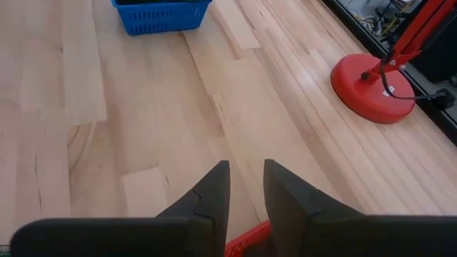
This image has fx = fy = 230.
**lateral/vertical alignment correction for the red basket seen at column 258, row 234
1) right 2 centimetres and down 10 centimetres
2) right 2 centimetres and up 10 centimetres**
1)

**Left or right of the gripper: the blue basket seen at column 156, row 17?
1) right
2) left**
2)

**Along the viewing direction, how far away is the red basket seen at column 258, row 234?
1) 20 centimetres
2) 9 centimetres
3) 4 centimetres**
1)

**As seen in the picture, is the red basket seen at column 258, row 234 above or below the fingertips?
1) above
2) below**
2)

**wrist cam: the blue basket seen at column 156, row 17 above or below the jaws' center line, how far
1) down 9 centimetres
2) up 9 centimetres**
2)

